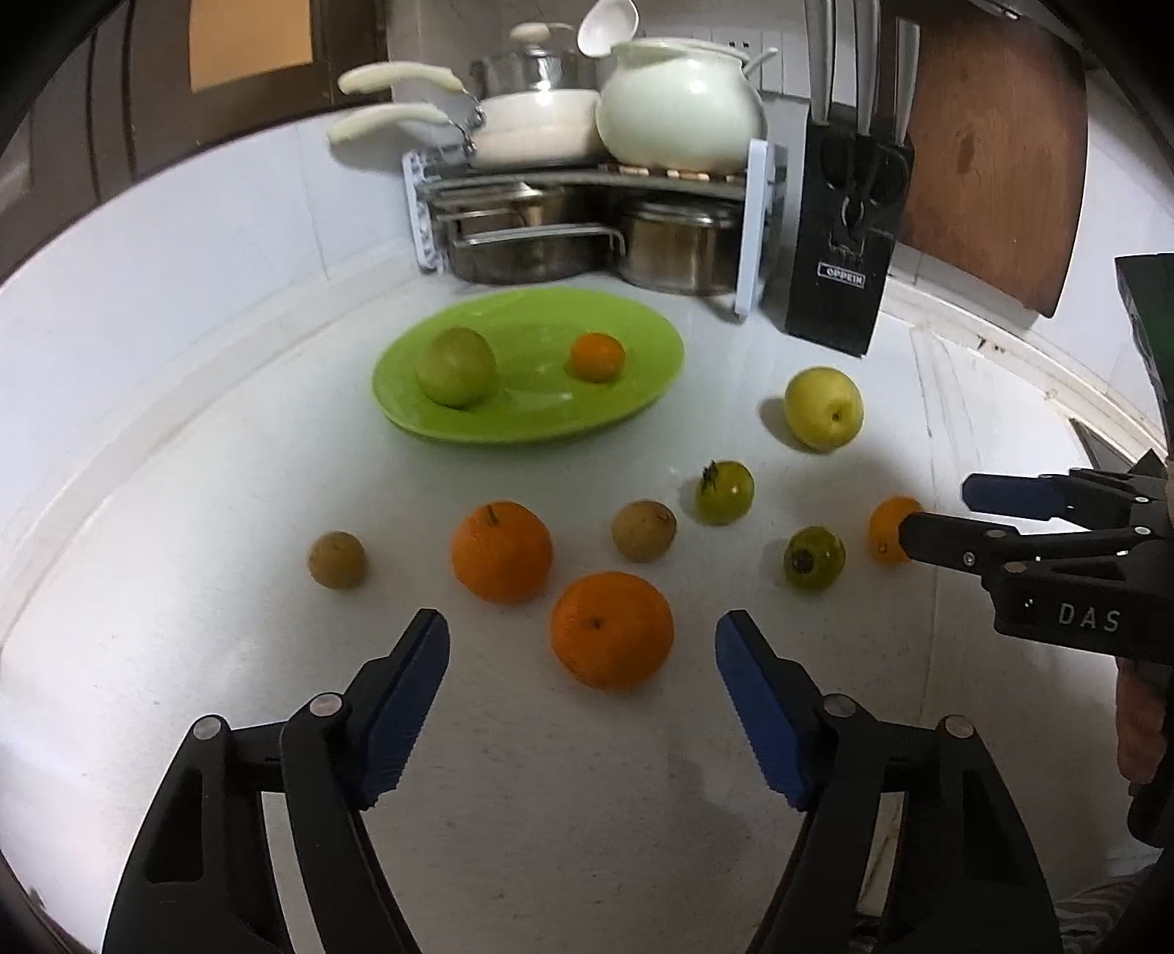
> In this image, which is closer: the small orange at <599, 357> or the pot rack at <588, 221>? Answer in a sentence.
In the comparison between the small orange at <599, 357> and the pot rack at <588, 221>, the closer to the camera is the small orange.
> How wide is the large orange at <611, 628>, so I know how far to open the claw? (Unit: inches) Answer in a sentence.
The span of the large orange at <611, 628> from edge to edge is 1.6 inches.
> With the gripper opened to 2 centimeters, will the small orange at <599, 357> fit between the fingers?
no
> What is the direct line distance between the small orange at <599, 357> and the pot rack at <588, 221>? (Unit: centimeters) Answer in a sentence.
The estimated distance from the pot rack at <588, 221> to the small orange at <599, 357> is 25.4 centimeters.
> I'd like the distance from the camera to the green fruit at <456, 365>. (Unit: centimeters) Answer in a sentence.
From where the picture was taken, the green fruit at <456, 365> is about 25.0 centimeters away.
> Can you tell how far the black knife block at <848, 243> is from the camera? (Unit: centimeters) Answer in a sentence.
The range from the camera to the black knife block at <848, 243> is 28.1 centimeters.
